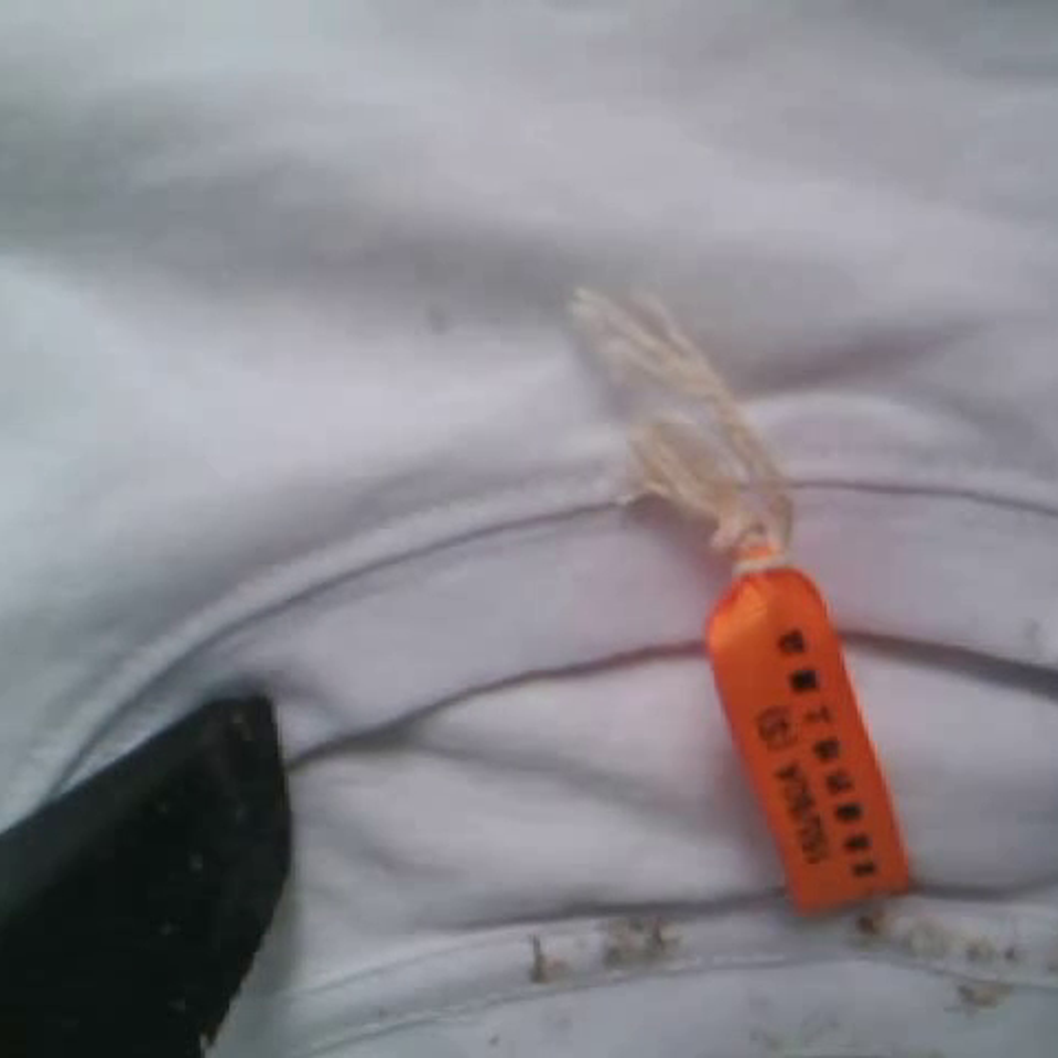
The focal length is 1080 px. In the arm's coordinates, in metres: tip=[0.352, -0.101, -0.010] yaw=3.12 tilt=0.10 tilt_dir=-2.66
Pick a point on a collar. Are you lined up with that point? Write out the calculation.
Collar: pixel (541, 596)
Where the gripper would land: (702, 741)
Error right in the image ≈ -0.017 m
Error up in the image ≈ 0.018 m
Image right, in the arm's axes = (cos(yaw), sin(yaw)) = (cos(3.12), sin(3.12)) = (-1.000, 0.022)
Image up, in the arm's axes = (-sin(yaw), cos(yaw)) = (-0.022, -1.000)
Move = error right * image right + error up * image up = -0.017 * (-1.000, 0.022) + 0.018 * (-0.022, -1.000) = (0.017, -0.018) m
Goal = tip + move = (0.352, -0.101) + (0.017, -0.018) = (0.369, -0.119) m
Distance to move = sqrt(0.017^2 + (-0.018)^2) = 0.025 m
Lined up (within 0.02 m)? 0.025 >= 0.02, so no
